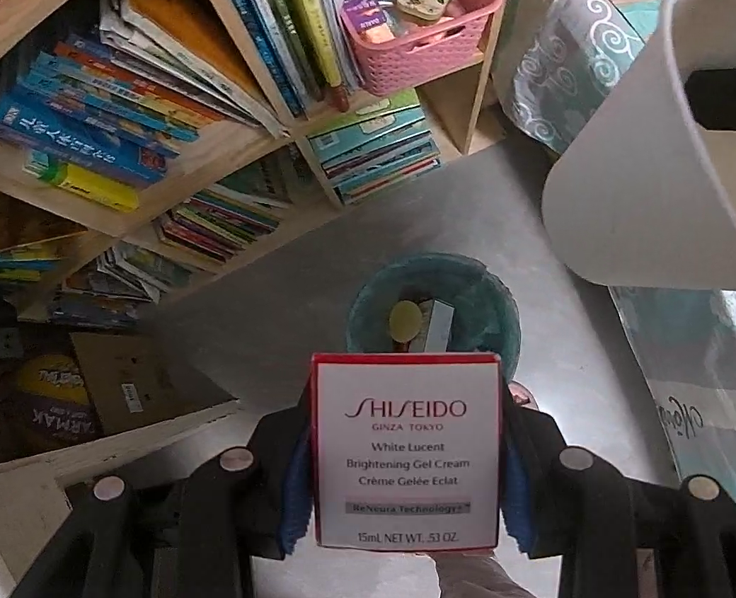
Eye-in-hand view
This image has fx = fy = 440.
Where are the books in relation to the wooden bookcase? On its shelves
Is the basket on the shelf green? No, the basket on the shelf is pink.
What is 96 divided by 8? It is 12
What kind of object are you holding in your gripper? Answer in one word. Box
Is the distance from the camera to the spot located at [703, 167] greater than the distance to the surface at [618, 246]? no
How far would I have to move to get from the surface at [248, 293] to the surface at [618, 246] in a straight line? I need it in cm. 87.8 centimetres
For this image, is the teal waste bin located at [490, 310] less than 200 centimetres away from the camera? yes
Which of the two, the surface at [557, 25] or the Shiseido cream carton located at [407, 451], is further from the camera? the surface at [557, 25]
